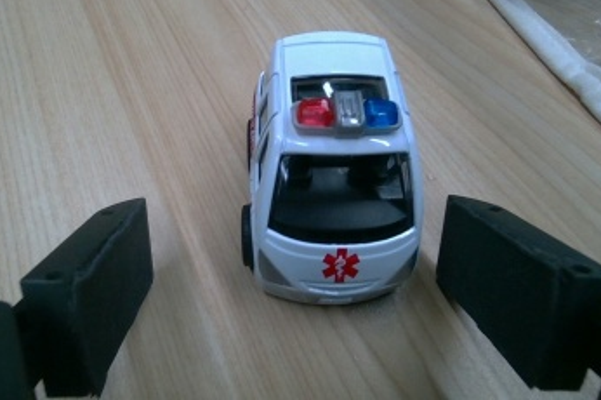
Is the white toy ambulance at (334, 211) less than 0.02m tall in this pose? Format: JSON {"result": false}
